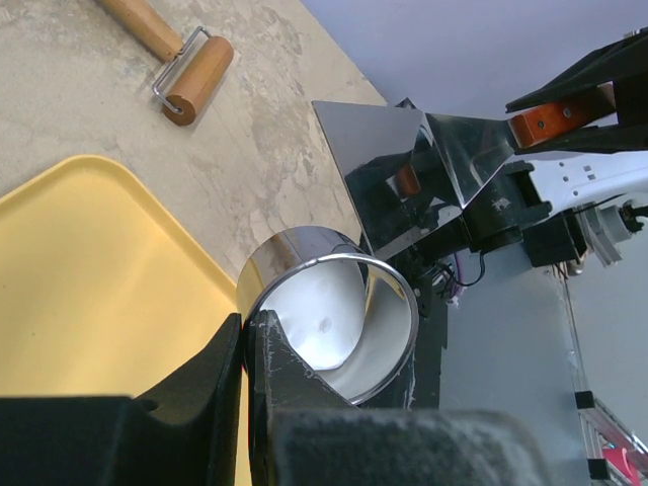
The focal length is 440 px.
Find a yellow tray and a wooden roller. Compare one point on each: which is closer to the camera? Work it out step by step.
Yellow tray: pixel (66, 296), depth ≈ 25.3 cm
Wooden roller: pixel (193, 86), depth ≈ 35.5 cm
Compare the depths: 25.3 < 35.5
Closer to the camera: yellow tray
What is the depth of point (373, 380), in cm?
14.9
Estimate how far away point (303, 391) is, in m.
0.08
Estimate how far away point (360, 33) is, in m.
0.66
